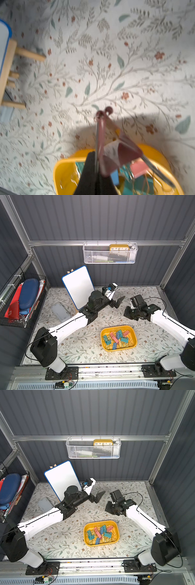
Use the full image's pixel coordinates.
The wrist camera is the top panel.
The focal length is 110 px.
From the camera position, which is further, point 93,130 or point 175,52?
point 93,130

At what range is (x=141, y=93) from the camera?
210 millimetres

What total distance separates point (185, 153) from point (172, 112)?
67 millimetres

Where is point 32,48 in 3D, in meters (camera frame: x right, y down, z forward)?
(-0.206, -0.144, 0.342)

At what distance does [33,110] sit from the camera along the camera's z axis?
366mm

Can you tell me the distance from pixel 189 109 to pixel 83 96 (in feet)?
0.679

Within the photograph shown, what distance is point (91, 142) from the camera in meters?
0.273

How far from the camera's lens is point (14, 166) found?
18.03 inches

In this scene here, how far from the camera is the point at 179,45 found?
178 millimetres

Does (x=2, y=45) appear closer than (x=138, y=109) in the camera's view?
No

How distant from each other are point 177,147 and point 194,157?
2.5 centimetres

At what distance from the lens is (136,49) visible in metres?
0.207

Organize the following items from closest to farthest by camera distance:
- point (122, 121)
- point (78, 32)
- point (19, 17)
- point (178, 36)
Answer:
1. point (178, 36)
2. point (122, 121)
3. point (78, 32)
4. point (19, 17)

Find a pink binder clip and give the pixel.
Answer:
(120,151)

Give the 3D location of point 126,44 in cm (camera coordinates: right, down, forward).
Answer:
(5.7, -9.8, 21.4)

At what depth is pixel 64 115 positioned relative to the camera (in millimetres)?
306

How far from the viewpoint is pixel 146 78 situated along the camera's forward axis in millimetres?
204

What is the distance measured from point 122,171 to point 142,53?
0.221 m
